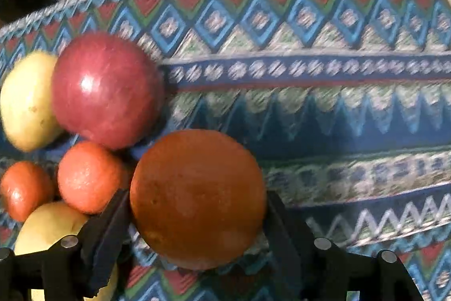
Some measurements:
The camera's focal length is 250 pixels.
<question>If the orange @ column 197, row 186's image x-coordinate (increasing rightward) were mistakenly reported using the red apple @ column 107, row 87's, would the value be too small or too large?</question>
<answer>Too small</answer>
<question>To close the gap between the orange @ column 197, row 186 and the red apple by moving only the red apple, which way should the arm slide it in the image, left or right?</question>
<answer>Right</answer>
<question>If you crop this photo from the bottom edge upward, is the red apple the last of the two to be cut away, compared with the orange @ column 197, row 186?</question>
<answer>Yes</answer>
